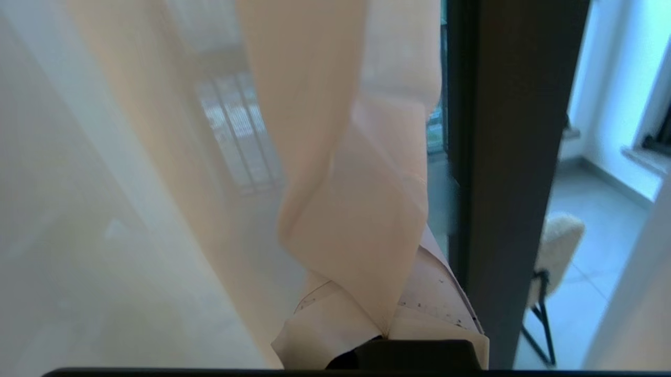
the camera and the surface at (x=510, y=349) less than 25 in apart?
Yep.

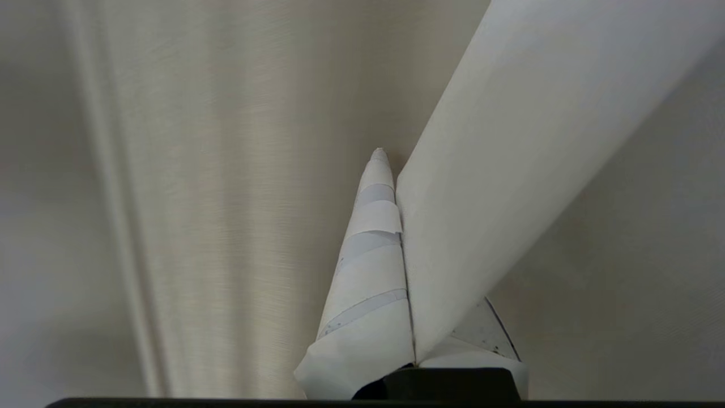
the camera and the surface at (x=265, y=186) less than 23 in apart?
Yep.

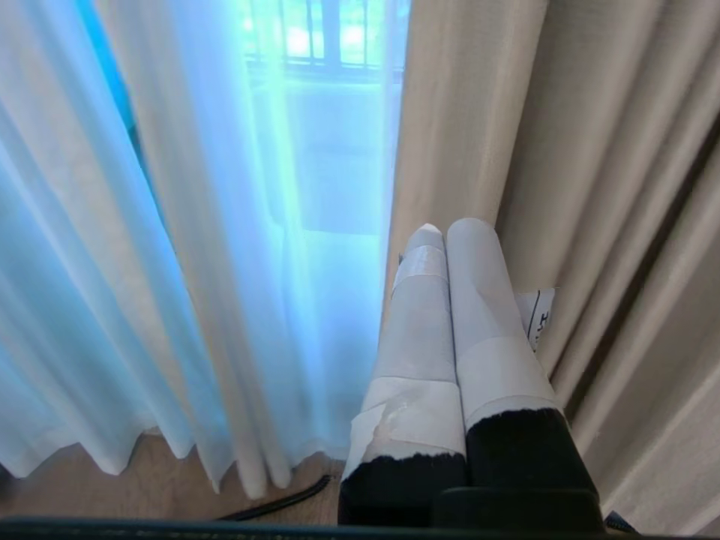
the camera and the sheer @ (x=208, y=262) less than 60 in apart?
Yep.

